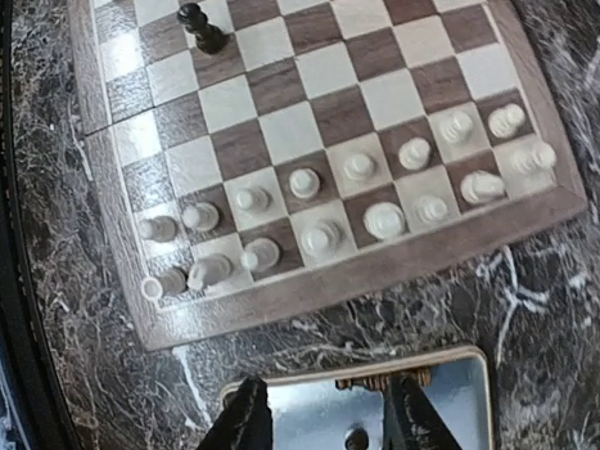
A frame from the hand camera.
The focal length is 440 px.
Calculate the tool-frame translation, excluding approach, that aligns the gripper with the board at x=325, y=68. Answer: Left 0.1 cm, up 3.3 cm.
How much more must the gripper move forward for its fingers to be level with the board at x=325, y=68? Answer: Roughly 19.1 cm.
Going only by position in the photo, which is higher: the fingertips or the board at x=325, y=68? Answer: The board at x=325, y=68.
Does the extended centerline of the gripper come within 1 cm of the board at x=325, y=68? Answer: no
